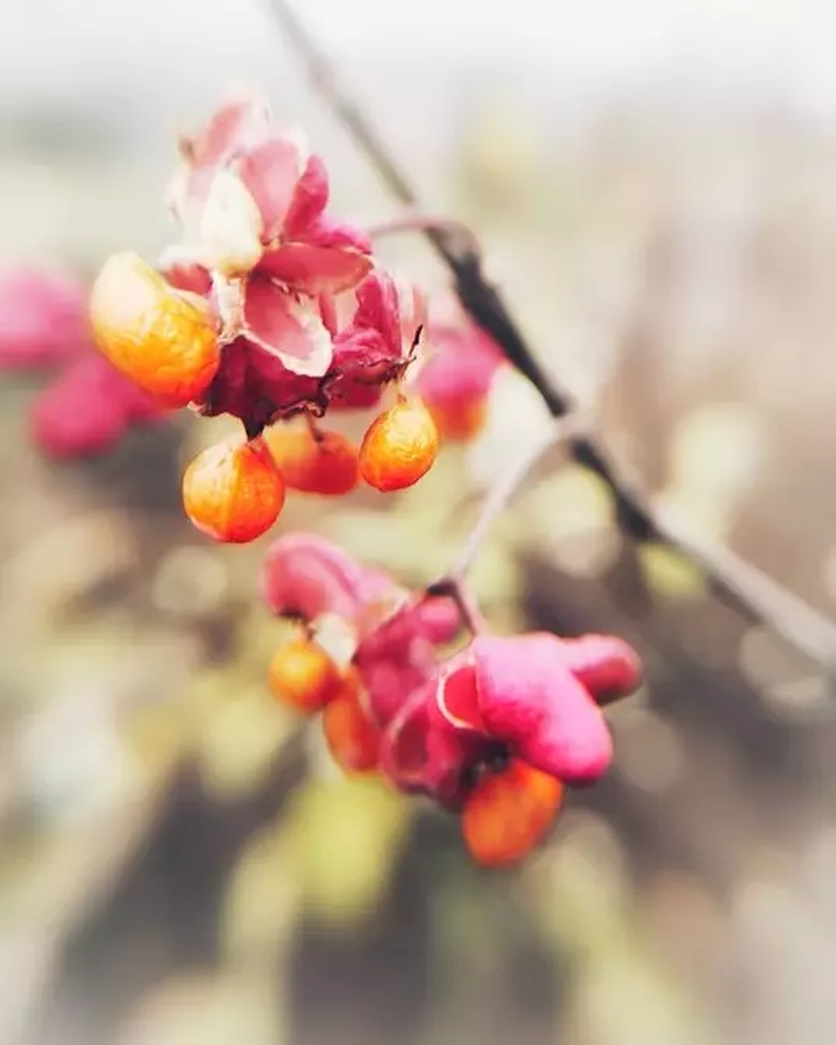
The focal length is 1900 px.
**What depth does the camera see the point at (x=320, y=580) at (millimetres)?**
125 millimetres

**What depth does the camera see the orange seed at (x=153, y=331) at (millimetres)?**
97 millimetres

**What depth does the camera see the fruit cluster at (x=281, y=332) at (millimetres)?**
102 millimetres

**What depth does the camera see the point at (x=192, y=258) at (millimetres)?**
102 millimetres

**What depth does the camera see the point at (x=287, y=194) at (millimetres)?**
104 millimetres

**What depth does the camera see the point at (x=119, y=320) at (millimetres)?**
97 millimetres

